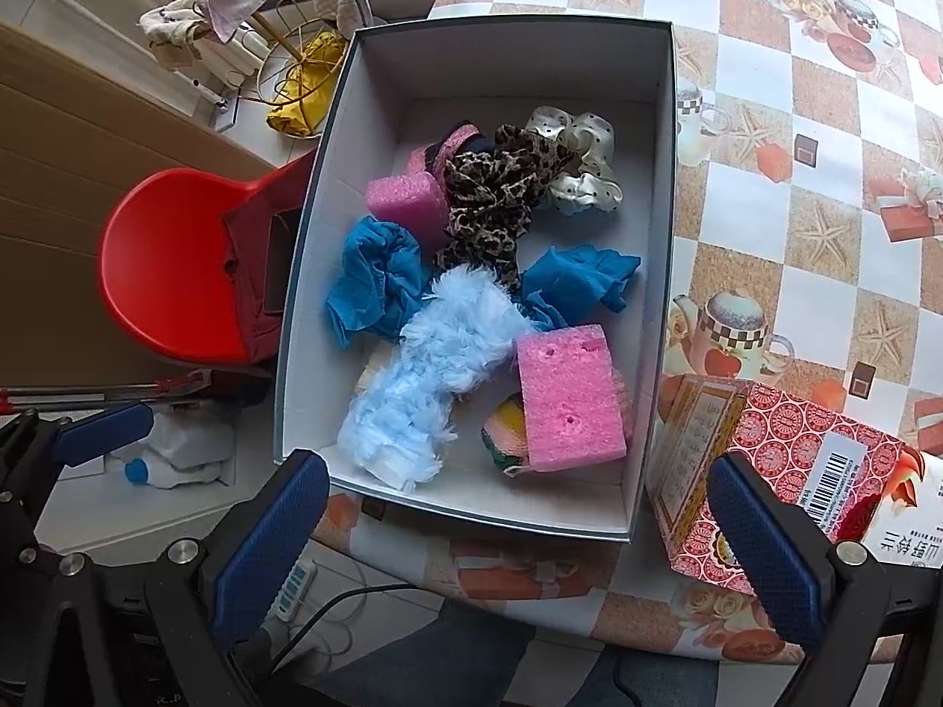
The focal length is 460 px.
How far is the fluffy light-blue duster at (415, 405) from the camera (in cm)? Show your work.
Physical size ≈ 12.9 cm
Endpoints: (370, 473), (499, 282)
Size in pixels = √((499 − 370)² + (473 − 282)²) = 230 px
Distance = focal length × physical size / size in pixels = 460 × 12.9 / 230 = 25.8 cm
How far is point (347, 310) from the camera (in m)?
0.269
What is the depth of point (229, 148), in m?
0.778
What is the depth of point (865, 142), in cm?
27.2
